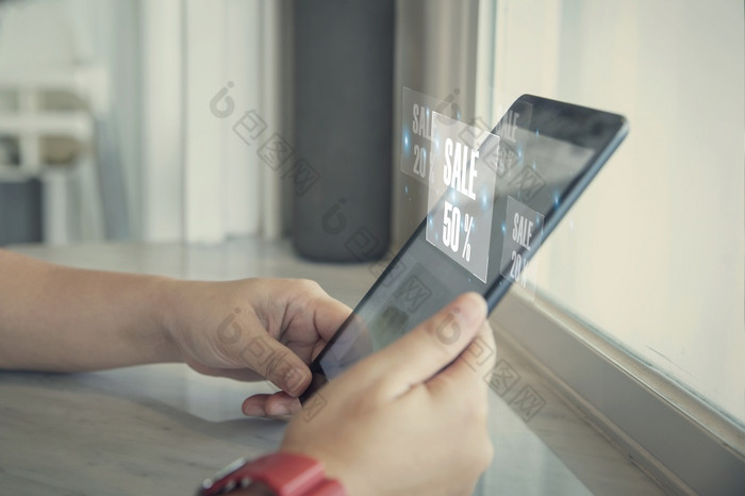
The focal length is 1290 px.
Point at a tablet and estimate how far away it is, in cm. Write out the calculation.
Pixel: (511, 232)
Edge pixels: (300, 398), (600, 111)
Size in the image = sqrt((600 - 300)^2 + (398 - 111)^2) = 415 px
Physical size: about 19.0 cm
Distance = focal length * physical size / size in the image = 1290 * 19.0 / 415 = 59.1 cm
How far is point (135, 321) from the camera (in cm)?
71.8
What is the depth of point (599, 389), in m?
0.70
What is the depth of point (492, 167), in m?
0.61
